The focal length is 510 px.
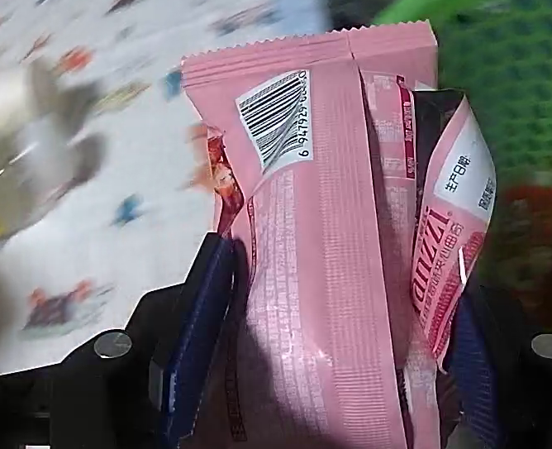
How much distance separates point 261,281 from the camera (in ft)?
0.36

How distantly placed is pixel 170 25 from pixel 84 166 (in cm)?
13.5

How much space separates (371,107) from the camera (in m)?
0.12

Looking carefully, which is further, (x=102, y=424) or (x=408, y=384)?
(x=408, y=384)

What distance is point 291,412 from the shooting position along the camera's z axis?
9.7 centimetres

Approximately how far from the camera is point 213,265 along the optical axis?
4.17 inches

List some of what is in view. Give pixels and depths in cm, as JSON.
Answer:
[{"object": "pink packet", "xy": [325, 245], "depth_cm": 10.8}]

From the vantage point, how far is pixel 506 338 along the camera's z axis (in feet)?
0.27

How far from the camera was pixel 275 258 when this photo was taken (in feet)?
0.36

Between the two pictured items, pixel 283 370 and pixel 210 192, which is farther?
pixel 210 192

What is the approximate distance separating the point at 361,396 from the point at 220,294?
3.4 centimetres

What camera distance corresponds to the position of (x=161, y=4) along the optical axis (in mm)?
379

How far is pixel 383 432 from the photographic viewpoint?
0.09m

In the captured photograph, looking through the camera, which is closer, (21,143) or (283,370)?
(283,370)

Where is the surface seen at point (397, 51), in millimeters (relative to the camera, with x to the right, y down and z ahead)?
(31, -43, 121)

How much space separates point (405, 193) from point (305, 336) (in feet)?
0.13

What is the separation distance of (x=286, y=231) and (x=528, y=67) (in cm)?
28.2

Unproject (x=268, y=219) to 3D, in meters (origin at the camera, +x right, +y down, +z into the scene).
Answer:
(-0.002, -0.001, 0.116)
